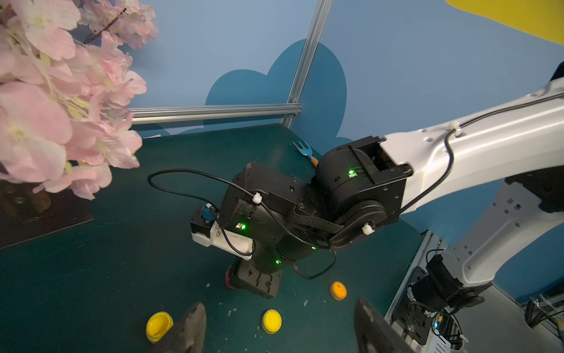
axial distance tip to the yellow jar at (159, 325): 10.7 cm.
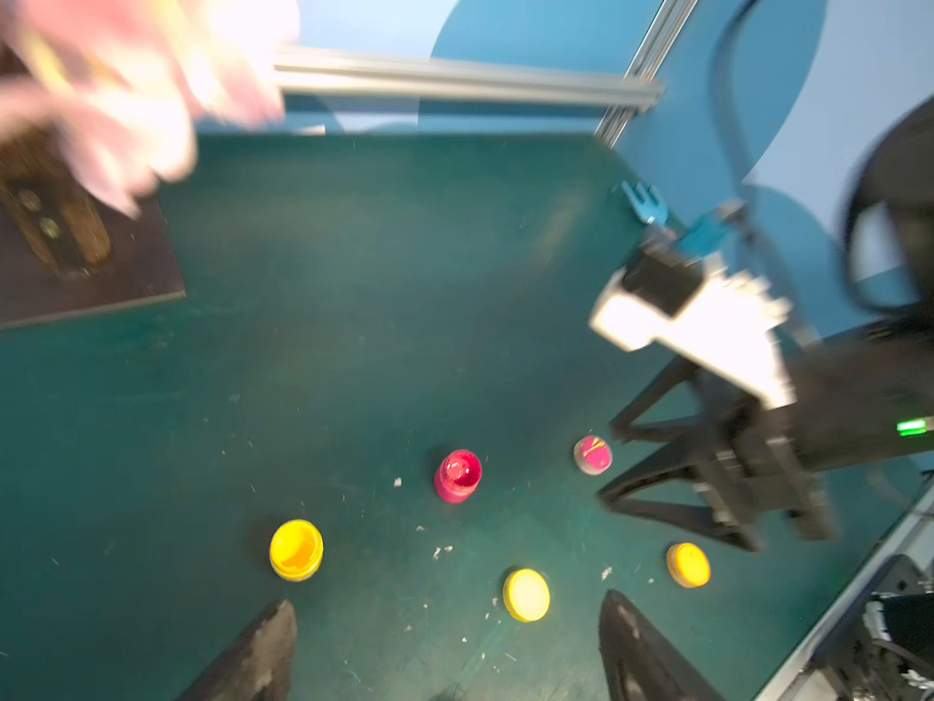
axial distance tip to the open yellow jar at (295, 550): 11.9 cm.
